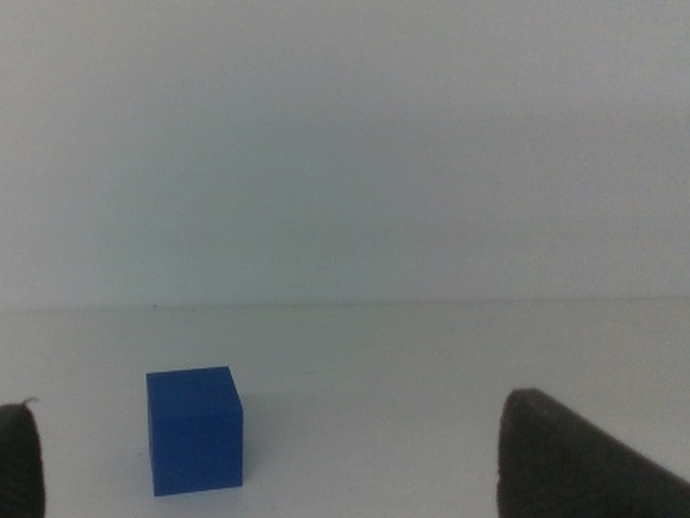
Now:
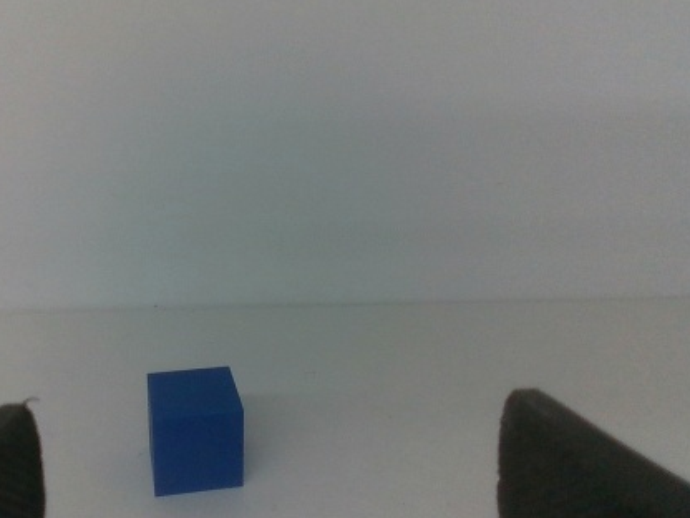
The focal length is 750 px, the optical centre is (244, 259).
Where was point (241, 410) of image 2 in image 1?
[240, 411]
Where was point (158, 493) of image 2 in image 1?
[157, 494]
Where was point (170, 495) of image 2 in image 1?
[168, 495]
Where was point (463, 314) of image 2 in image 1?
[463, 314]
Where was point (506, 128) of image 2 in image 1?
[506, 128]
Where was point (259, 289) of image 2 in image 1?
[259, 289]
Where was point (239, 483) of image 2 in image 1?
[238, 484]
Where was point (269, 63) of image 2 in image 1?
[269, 63]
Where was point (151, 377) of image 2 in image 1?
[150, 377]
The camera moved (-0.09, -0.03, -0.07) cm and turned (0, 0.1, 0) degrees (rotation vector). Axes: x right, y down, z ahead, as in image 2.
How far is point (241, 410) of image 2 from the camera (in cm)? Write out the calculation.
In image 1: (240, 411)
Lens distortion: small
Without the rotation = (240, 411) rotated by (0, -0.1, 0) degrees = (239, 411)
Parallax in x = 239 - 241 = -2 px, too small to triangulate
Depth by eye: about 40.8 cm
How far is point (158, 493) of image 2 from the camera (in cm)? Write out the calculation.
In image 1: (157, 494)
Lens distortion: small
Without the rotation = (157, 494) rotated by (0, -0.1, 0) degrees = (156, 494)
Parallax in x = 156 - 158 = -2 px, too small to triangulate
Depth by eye: about 42.3 cm
